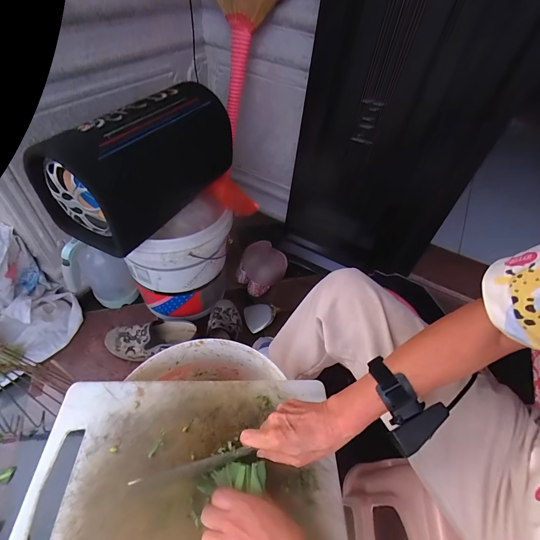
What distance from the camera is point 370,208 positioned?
1060 millimetres

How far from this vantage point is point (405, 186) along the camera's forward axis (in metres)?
1.009

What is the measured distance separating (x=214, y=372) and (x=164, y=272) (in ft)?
0.892

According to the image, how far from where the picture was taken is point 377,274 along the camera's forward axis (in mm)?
1147

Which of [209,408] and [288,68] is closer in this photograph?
[209,408]

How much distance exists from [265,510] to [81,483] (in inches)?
9.57

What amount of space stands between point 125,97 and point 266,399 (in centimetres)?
80.7

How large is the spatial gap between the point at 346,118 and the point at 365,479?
93.7 centimetres

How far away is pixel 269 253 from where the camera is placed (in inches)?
44.04

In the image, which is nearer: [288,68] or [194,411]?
[194,411]

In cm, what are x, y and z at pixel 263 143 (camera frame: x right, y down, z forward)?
(-2.4, -44.3, 105.1)

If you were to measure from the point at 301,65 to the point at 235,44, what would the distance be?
7.22 inches

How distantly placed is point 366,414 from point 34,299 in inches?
34.93

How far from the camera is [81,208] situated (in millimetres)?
532

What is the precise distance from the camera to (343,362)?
50.3 cm

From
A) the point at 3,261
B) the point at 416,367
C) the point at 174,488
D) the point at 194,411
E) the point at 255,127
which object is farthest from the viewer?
the point at 255,127

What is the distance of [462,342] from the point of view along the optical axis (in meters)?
0.320

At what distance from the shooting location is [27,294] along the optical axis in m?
0.821

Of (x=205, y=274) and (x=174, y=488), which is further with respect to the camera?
(x=205, y=274)

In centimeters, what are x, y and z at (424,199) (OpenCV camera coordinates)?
(54.4, -24.8, 105.8)

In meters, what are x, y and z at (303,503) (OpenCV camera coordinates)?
(0.043, 0.303, 0.390)

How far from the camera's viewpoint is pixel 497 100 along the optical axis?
863 millimetres

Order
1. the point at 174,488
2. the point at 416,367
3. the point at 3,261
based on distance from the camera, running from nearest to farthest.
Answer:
1. the point at 416,367
2. the point at 174,488
3. the point at 3,261
